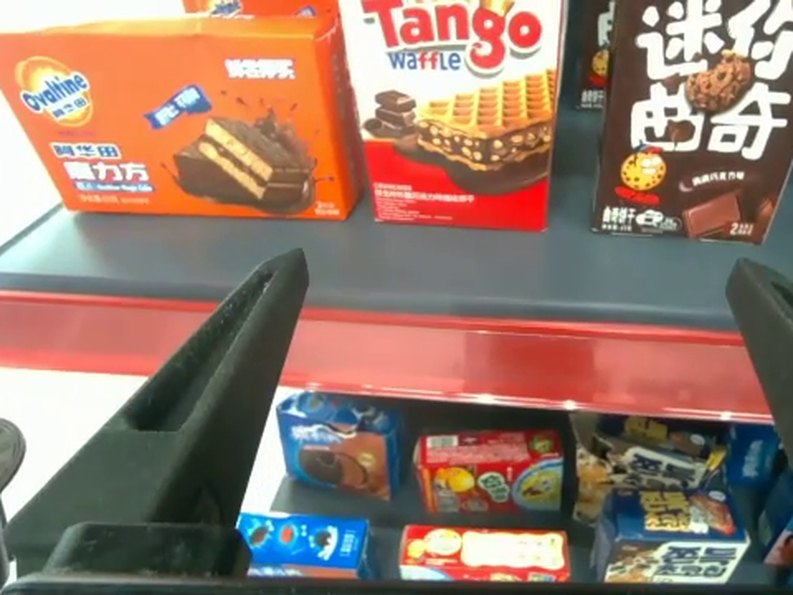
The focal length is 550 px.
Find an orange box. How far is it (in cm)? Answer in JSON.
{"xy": [194, 108], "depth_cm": 27.8}
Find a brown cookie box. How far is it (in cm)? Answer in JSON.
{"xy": [714, 114], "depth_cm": 25.3}
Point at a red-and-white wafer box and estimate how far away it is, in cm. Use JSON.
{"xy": [460, 108], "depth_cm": 26.1}
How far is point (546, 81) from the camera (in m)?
0.250
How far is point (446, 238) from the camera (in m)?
0.296
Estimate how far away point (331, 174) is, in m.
0.293
